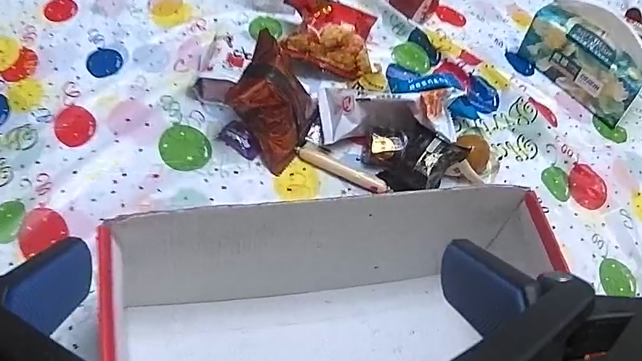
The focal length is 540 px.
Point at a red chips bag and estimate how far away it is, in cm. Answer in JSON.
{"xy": [331, 37], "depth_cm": 53.0}
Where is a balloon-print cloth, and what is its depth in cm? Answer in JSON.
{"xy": [36, 112], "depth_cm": 47.4}
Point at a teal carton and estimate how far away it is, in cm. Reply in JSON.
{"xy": [577, 40], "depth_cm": 55.7}
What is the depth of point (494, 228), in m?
0.372
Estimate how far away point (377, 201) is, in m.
0.324
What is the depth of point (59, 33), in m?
0.554
